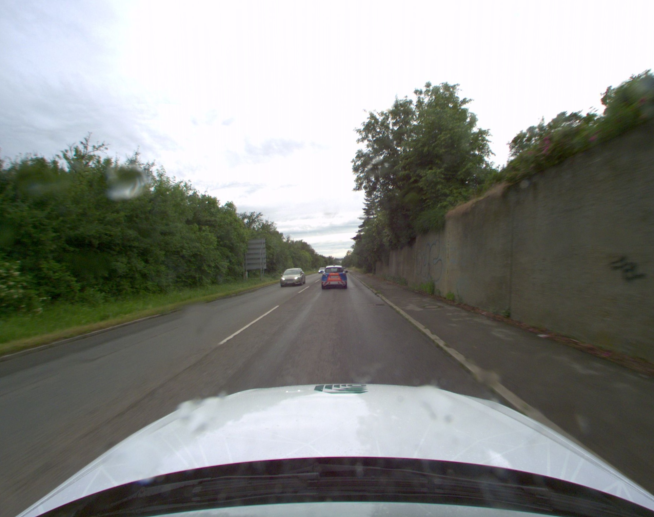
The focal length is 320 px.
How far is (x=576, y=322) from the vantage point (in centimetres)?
530

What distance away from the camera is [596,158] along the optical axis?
5082 millimetres

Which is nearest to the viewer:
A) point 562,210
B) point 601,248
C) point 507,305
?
point 601,248

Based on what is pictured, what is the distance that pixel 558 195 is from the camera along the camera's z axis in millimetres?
5975

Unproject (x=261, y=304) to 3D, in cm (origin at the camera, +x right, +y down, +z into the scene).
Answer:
(-263, 187, 1301)

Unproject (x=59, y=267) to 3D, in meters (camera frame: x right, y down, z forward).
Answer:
(-10.80, 0.37, 13.18)

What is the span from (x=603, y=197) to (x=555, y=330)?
2.46 meters

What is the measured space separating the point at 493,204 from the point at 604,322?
4604mm

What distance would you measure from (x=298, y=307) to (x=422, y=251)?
7632 millimetres

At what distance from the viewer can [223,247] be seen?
29.5 metres

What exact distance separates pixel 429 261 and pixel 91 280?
602 inches

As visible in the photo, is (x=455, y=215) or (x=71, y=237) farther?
(x=71, y=237)

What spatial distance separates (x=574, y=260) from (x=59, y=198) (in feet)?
56.4

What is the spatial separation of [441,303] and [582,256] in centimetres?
586

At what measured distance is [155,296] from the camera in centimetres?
1743

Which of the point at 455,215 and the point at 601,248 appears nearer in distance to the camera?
the point at 601,248

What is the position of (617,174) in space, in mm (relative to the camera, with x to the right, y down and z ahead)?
(4363, -1248, 4647)

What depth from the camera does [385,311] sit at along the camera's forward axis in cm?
1020

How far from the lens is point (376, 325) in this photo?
25.7 feet

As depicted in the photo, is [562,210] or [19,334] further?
[19,334]

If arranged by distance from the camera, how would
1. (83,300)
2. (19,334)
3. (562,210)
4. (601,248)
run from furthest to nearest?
1. (83,300)
2. (19,334)
3. (562,210)
4. (601,248)

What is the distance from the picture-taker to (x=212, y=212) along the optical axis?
32687mm

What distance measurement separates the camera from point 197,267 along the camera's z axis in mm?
24632
